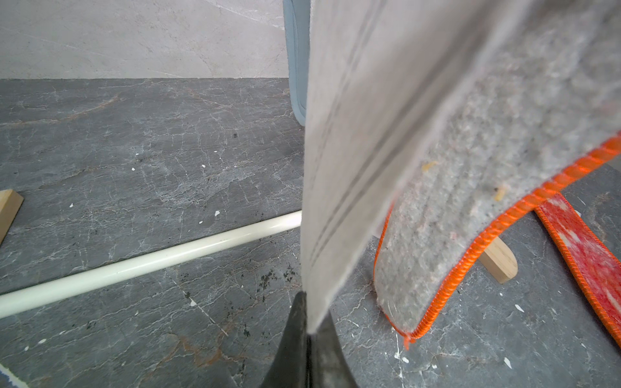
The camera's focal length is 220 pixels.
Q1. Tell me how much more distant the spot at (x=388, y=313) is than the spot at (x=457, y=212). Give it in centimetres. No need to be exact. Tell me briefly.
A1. Approximately 6 cm.

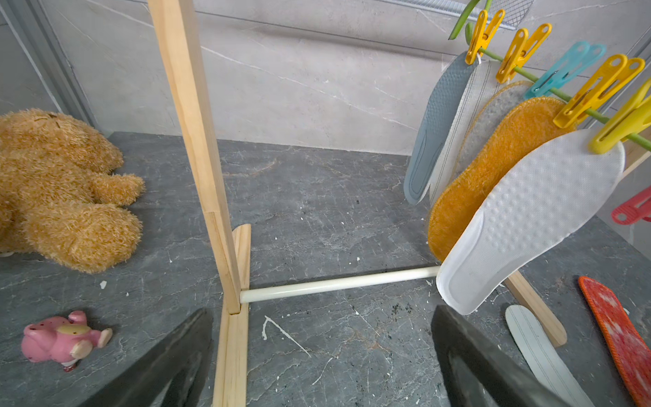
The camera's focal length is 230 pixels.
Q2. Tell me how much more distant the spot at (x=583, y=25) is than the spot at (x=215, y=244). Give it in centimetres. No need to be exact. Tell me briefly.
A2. Approximately 28 cm.

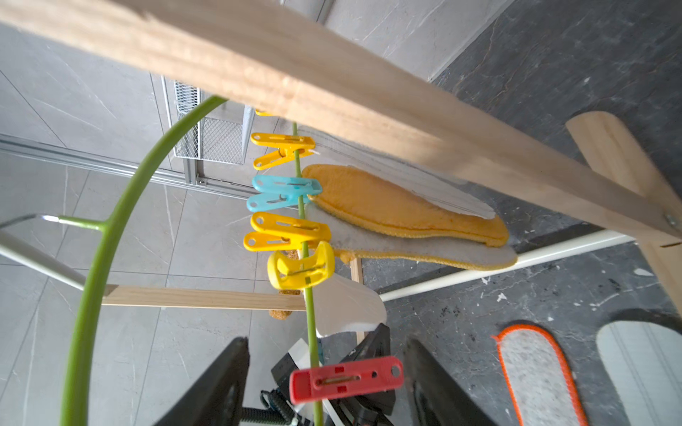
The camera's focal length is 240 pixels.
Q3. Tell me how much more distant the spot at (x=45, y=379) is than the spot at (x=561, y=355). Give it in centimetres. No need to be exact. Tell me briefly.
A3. Approximately 32 cm.

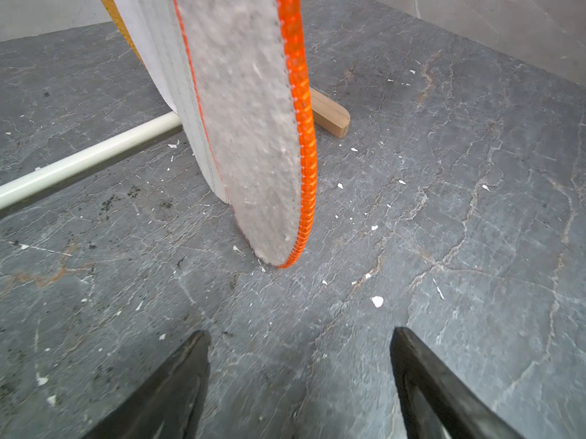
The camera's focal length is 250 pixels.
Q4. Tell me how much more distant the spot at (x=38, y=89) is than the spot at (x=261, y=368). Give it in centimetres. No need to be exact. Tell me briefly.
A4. Approximately 14 cm.

